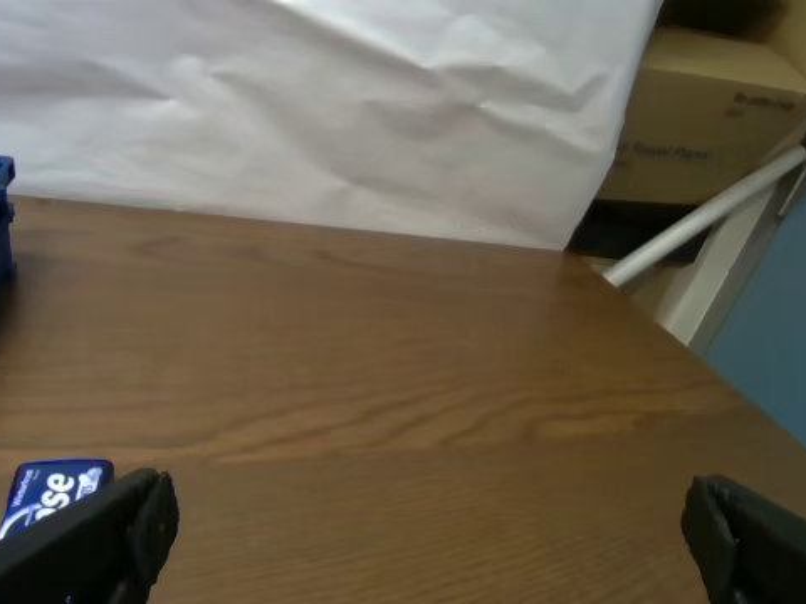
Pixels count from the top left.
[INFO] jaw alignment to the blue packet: left 0.176 meters; down 0.115 meters
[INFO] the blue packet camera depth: 0.250 meters
